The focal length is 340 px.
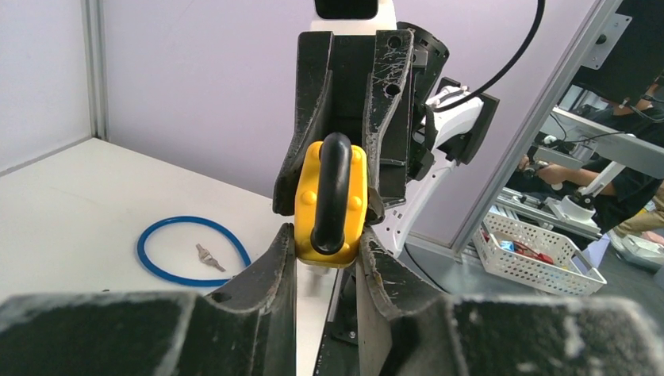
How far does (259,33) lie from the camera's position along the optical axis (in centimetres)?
76.4

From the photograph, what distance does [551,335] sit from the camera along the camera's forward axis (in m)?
0.032

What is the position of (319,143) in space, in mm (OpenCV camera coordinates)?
(-5, -17, 129)

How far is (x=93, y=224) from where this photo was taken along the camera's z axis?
64.3 centimetres

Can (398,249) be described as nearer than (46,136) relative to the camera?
Yes

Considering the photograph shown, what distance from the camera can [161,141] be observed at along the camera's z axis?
92.2 centimetres

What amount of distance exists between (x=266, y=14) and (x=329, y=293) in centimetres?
60.7

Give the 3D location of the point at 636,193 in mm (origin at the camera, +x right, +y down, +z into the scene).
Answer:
(1113, 22, 1229)

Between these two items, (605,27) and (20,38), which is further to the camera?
(605,27)

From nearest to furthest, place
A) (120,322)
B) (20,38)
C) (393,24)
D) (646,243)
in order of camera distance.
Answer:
(120,322) < (393,24) < (20,38) < (646,243)

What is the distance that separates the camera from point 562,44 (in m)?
0.698

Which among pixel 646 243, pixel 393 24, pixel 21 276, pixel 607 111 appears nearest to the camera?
pixel 393 24

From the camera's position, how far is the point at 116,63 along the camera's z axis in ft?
2.770

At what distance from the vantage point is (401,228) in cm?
56.3

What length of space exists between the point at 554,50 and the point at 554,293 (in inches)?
22.97

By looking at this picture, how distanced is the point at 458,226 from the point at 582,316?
0.930 metres

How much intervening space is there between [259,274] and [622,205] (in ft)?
5.329

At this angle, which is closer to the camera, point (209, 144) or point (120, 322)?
point (120, 322)

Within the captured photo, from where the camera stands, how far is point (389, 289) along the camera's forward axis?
7.7 cm

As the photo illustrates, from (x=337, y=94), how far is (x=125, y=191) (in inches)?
27.87

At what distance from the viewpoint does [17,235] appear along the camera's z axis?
1.894 feet

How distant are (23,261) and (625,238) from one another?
4.143 metres

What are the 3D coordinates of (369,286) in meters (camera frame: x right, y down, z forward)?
(0.009, 0.025, 0.085)
